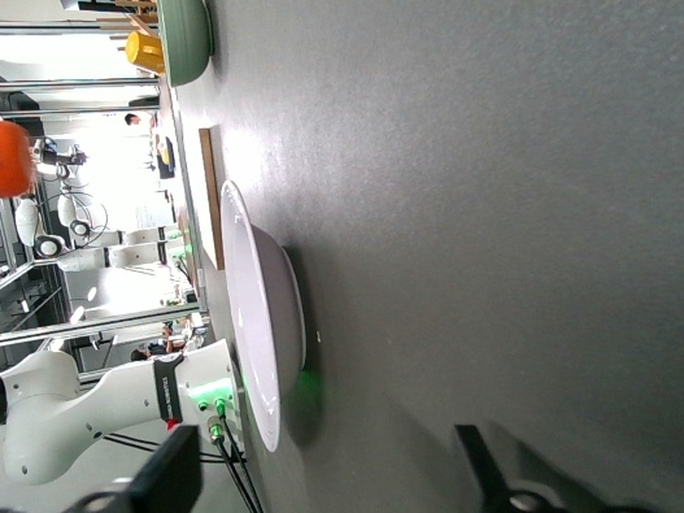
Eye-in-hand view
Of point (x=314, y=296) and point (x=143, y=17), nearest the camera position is point (x=314, y=296).
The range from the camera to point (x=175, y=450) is 0.136 m.
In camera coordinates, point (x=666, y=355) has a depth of 0.094 m.
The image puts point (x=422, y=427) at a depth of 0.201 m.
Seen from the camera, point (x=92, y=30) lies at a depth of 1.956 m.
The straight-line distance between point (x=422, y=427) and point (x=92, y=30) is 2.225 m.
